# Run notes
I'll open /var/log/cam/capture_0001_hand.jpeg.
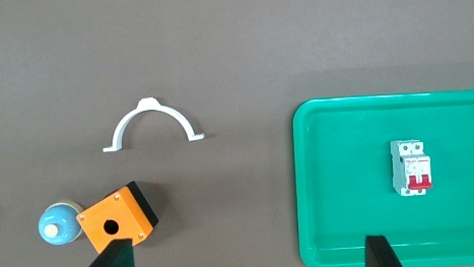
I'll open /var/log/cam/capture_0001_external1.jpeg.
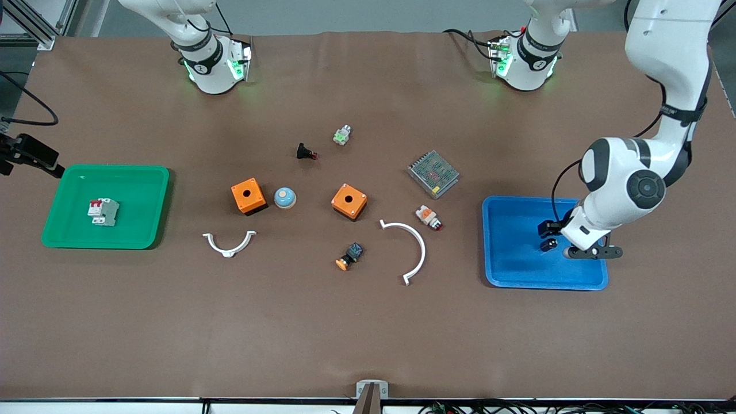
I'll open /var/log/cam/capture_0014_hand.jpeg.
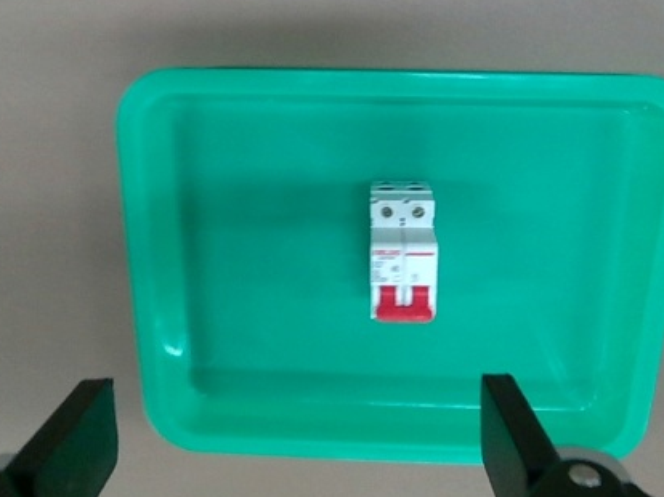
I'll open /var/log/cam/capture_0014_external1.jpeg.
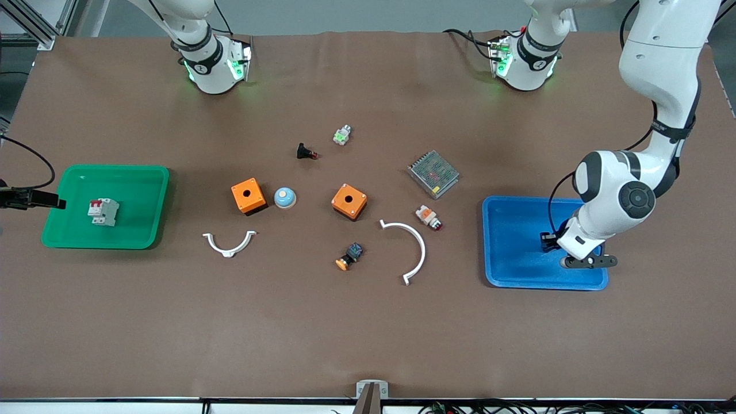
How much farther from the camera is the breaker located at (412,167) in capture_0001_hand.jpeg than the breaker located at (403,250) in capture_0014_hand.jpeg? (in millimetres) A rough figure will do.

207 millimetres

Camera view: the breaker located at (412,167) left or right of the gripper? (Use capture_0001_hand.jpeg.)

right

